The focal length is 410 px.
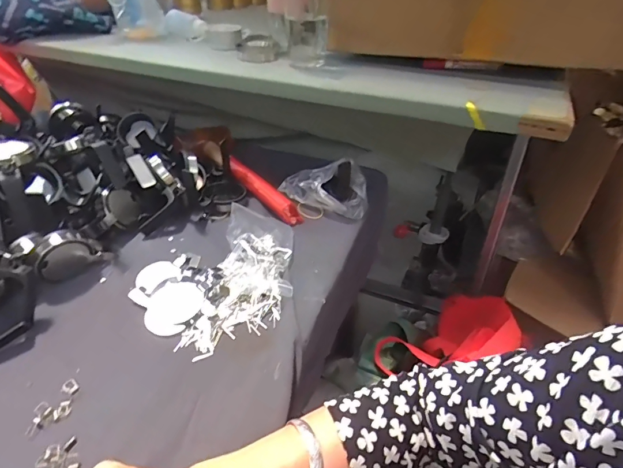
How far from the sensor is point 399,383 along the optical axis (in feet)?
1.216

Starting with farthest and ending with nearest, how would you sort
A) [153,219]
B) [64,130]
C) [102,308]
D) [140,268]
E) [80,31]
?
[80,31] → [64,130] → [153,219] → [140,268] → [102,308]

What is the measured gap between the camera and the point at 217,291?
0.508 meters

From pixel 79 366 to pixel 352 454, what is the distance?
0.306 metres

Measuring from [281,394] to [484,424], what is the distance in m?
0.199

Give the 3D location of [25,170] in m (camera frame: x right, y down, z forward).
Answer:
(-0.386, -0.086, 0.547)

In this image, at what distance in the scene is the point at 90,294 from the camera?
519 mm

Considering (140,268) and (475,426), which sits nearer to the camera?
(475,426)

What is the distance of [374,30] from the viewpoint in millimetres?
851

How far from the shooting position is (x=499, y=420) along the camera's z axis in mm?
282

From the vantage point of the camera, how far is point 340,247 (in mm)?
607

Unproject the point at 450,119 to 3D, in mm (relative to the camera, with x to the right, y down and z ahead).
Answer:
(188, -154, 547)

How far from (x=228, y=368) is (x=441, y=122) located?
1.379 feet

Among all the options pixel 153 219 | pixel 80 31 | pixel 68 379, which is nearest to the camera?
pixel 68 379

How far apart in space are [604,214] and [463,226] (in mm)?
467

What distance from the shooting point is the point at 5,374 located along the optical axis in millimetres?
430

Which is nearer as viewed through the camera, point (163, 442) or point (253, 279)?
point (163, 442)

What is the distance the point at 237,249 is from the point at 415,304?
0.573 metres

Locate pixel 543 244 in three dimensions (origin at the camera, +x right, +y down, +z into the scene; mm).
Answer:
(497, 23, 871)

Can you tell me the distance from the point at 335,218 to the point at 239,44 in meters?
0.391

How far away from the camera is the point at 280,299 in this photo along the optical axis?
513 millimetres

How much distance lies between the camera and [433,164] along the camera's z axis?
82.2cm
